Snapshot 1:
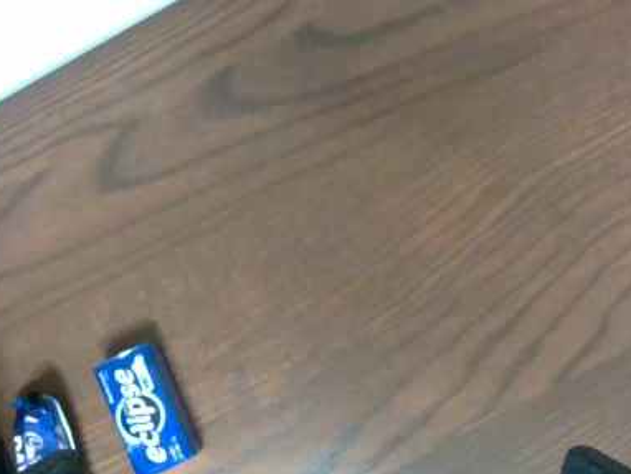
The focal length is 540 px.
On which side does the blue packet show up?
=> left
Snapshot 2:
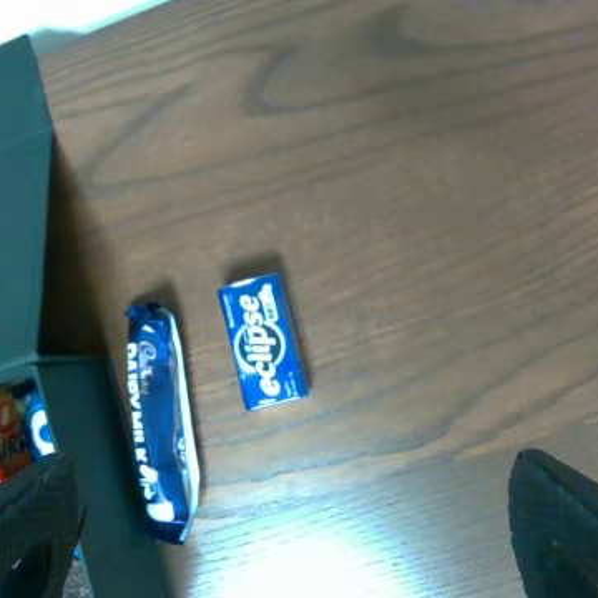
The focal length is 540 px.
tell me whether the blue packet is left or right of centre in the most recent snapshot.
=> left
